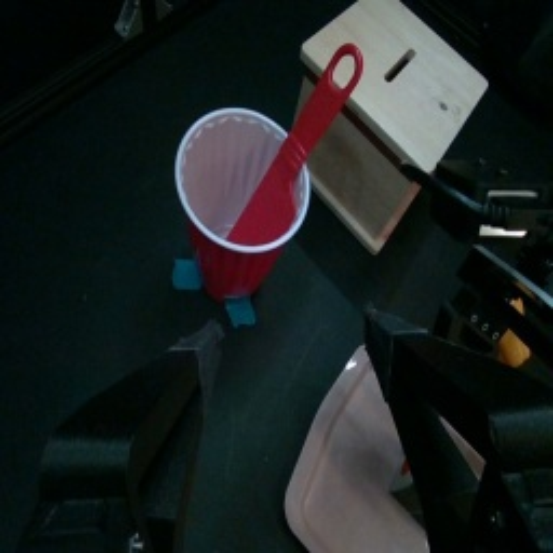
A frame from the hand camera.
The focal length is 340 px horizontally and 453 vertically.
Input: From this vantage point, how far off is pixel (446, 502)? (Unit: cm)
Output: 10.0cm
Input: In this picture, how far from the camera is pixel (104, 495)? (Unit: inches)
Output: 2.7in
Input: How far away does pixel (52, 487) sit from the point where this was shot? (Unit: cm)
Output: 6.9cm
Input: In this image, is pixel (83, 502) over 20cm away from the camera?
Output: no
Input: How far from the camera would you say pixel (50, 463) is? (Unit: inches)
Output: 2.8in
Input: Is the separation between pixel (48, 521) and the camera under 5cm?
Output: no
